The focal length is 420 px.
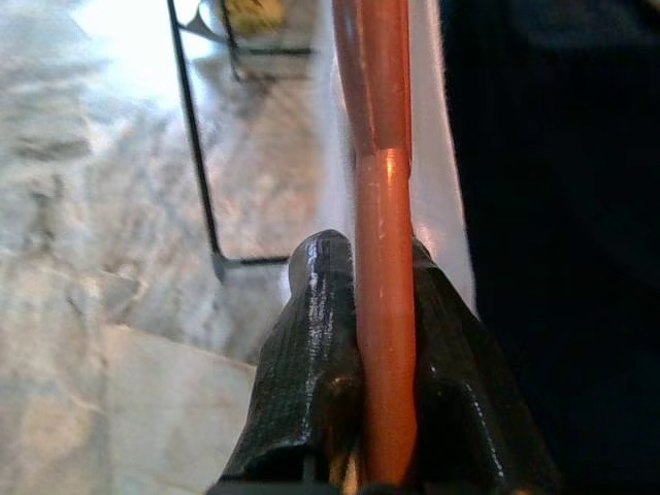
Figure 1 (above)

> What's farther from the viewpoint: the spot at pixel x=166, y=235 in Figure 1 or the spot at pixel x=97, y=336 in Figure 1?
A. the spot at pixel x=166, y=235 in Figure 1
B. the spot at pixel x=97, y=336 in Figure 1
A
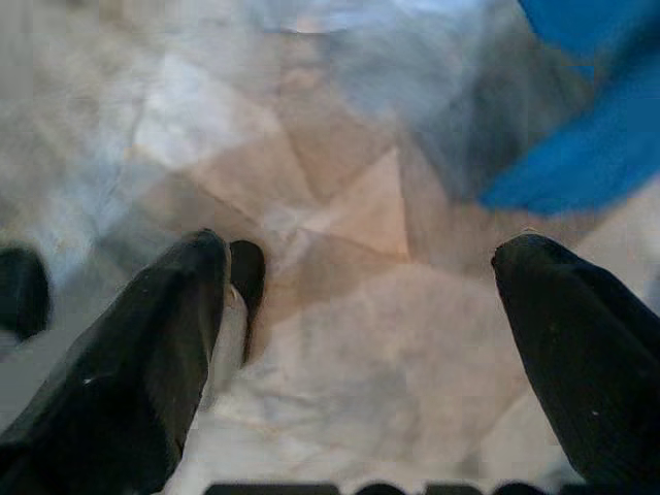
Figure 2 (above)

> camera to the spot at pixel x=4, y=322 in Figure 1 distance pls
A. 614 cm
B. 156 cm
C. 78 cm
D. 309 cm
C
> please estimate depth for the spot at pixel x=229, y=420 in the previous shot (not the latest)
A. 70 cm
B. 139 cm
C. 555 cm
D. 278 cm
A
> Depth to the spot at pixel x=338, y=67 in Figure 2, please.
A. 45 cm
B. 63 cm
B
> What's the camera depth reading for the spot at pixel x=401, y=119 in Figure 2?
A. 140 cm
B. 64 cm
B
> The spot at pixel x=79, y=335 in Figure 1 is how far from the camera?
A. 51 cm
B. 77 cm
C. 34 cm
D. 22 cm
B
